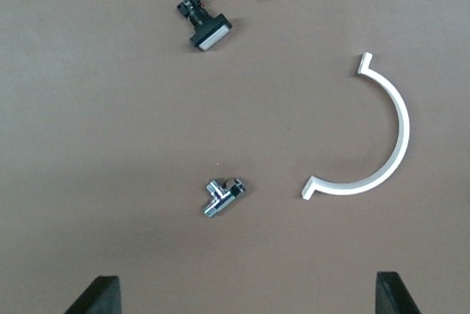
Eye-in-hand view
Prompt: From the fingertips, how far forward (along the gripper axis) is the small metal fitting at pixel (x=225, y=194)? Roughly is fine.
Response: Approx. 37 cm

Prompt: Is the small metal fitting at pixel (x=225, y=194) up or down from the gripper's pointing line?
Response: Down

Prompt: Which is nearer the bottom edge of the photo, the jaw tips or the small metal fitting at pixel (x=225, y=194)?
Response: The jaw tips

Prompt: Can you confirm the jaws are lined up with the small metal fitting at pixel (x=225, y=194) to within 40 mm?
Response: No

